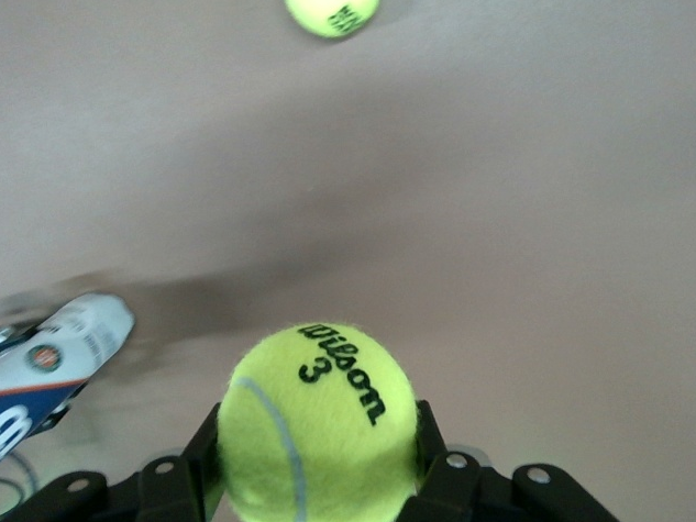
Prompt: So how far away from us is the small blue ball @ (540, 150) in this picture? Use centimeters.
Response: can't see any small blue ball

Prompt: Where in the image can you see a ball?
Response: (316, 425)

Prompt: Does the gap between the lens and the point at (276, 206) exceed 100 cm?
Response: nope

